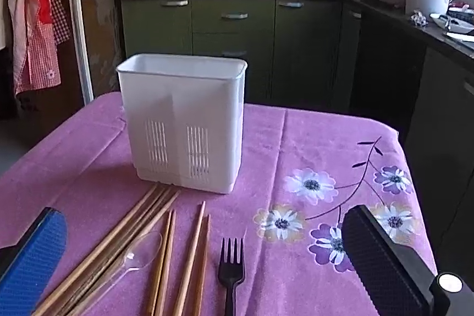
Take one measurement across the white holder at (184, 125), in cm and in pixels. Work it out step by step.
True size ≈ 16.8 cm
Edges: (173, 186), (182, 55)
Size in pixels = √((182 − 173)² + (186 − 55)²) = 131 px
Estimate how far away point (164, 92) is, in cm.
37.2
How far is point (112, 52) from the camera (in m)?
1.829
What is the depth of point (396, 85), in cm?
121.5
